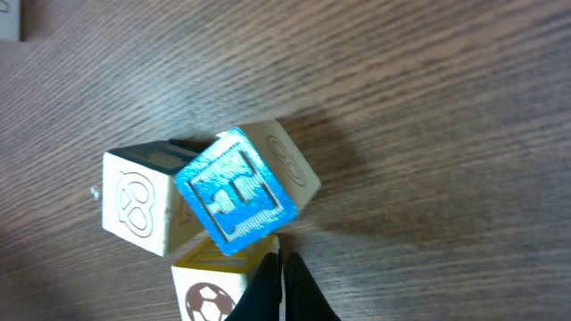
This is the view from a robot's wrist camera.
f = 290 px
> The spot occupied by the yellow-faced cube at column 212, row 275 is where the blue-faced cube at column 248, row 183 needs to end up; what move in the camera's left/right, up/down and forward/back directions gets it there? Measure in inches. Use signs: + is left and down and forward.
[0.5, 1.2, 0.4]
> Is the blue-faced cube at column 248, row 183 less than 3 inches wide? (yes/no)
yes
